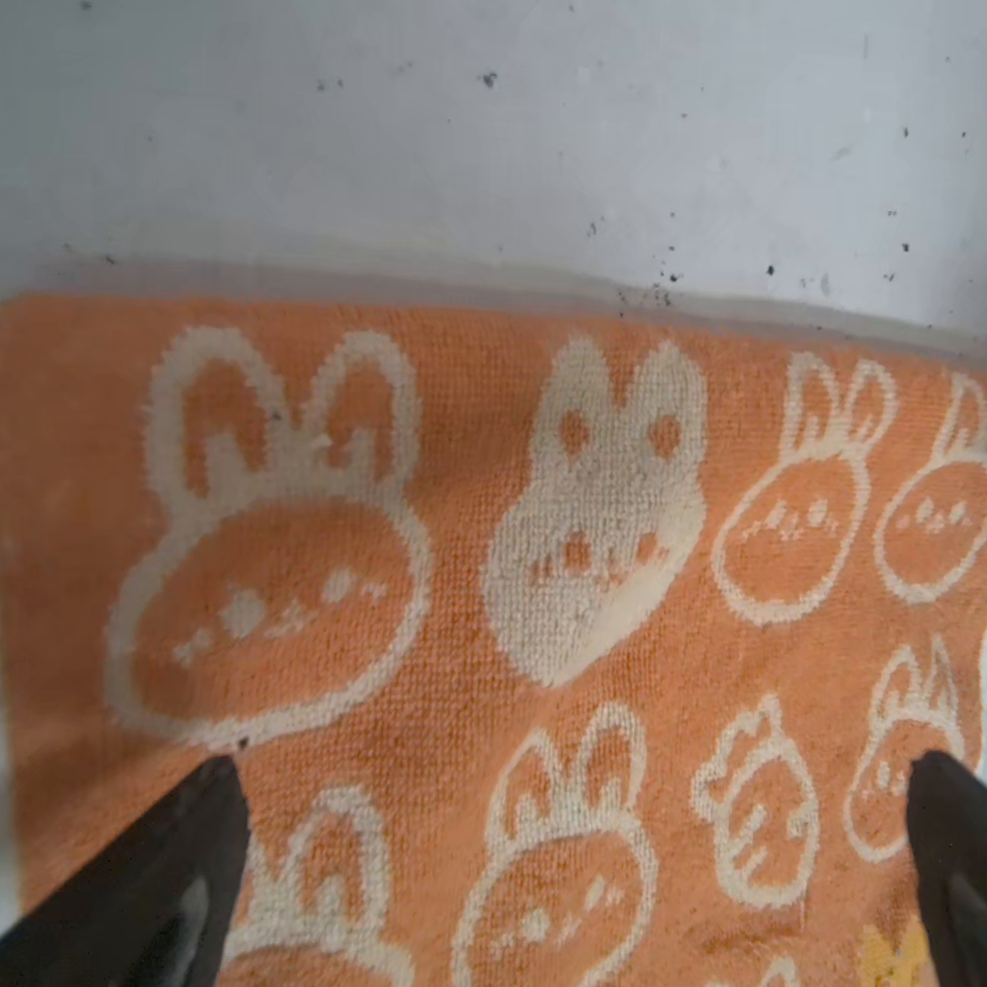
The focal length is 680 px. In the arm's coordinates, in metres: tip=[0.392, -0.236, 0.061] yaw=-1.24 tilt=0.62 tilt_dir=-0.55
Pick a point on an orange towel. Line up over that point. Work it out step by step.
Orange towel: at (561, 592)
Spot straight below the gripper: (473, 681)
Offset right in the image ≈ 0.018 m
Offset up in the image ≈ 0.014 m
Image right, in the arm's axes = (cos(yaw), sin(yaw)) = (cos(-1.24), sin(-1.24)) = (0.325, -0.946)
Image up, in the arm's axes = (-sin(yaw), cos(yaw)) = (0.946, 0.325)
Move = offset right * image right + offset up * image up = 0.018 * (0.325, -0.946) + 0.014 * (0.946, 0.325) = (0.019, -0.012) m
Target = tip + move = (0.392, -0.236) + (0.019, -0.012) = (0.411, -0.248) m
Distance to move = sqrt(0.019^2 + (-0.012)^2) = 0.022 m
Lined up already (within 0.02 m)? 0.022 >= 0.02, so no
